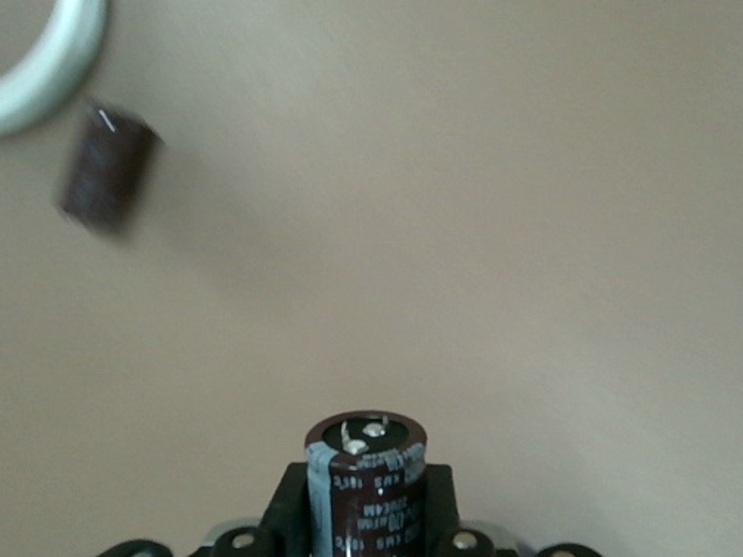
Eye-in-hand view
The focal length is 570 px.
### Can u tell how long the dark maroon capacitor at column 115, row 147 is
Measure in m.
0.064 meters

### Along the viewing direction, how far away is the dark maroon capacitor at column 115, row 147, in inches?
11.7 inches

